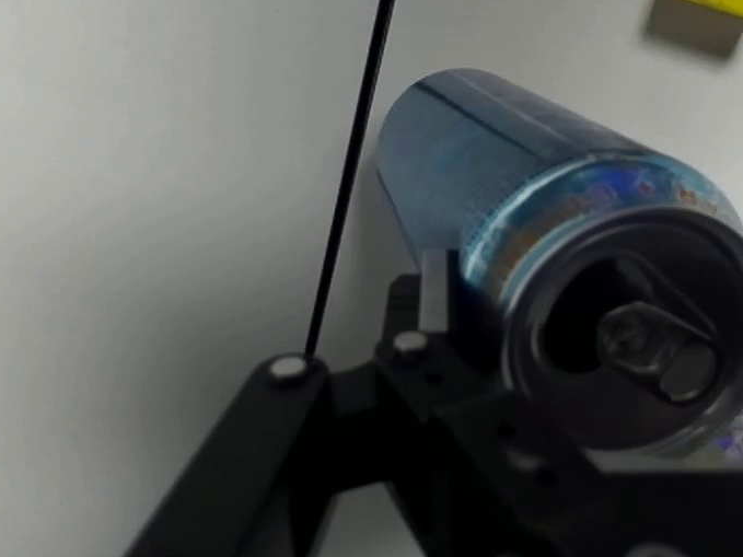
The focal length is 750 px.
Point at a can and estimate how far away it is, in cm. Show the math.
Position in the image: (611, 268)
Edges: (497, 348), (649, 149)
Size in the image = sqrt((649 - 497)^2 + (348 - 149)^2) = 250 px
Real size ≈ 5.0 cm
Depth = focal length * real size / size in the image = 750 * 5.0 / 250 = 15.0 cm
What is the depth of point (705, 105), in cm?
37.6
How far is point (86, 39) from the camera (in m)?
0.33
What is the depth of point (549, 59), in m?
0.36
